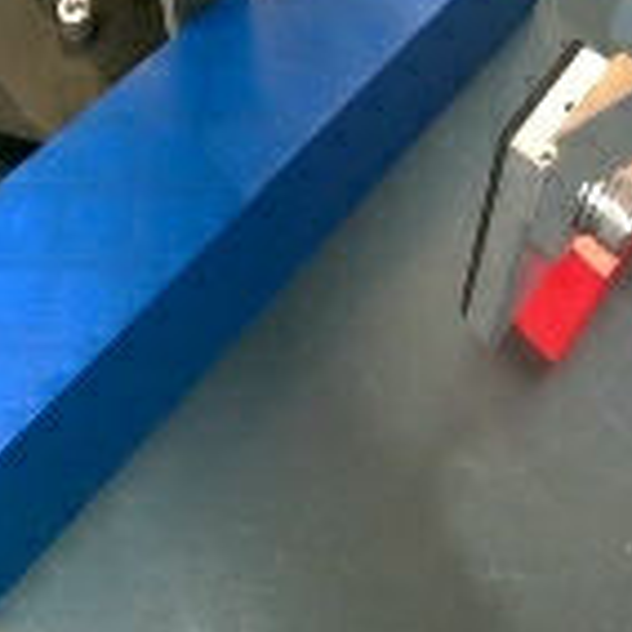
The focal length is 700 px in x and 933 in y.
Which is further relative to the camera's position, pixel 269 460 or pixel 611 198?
pixel 269 460

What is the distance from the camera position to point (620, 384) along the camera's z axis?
16.9cm

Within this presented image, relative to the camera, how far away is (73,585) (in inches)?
5.65

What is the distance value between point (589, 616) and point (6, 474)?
11.8cm

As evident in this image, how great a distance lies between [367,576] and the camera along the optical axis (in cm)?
14.8

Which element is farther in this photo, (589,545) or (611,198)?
(589,545)

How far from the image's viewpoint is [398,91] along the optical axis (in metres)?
0.167

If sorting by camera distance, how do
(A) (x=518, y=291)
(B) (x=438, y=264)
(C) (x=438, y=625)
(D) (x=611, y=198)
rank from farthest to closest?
(B) (x=438, y=264), (C) (x=438, y=625), (A) (x=518, y=291), (D) (x=611, y=198)

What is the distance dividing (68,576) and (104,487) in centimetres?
1.5

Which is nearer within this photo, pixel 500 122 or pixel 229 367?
pixel 229 367

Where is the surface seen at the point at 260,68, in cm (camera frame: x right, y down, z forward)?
(-1.2, -4.1, 15.1)

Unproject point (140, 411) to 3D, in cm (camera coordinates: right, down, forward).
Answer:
(-3.7, 1.5, 14.8)

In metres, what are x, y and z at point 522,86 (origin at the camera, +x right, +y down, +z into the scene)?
(0.061, -0.051, 0.203)

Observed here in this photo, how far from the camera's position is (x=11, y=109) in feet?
0.573

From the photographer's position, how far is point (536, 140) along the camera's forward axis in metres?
0.103

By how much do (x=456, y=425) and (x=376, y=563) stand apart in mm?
31

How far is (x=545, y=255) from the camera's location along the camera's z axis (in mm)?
119

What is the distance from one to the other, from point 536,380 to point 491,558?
0.116ft

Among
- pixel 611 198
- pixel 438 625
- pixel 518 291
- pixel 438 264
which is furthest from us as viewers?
pixel 438 264

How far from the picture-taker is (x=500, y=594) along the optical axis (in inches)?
5.84

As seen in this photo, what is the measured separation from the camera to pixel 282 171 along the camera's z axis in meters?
0.143

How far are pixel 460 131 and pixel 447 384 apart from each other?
6.0 cm

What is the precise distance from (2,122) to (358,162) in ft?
0.283
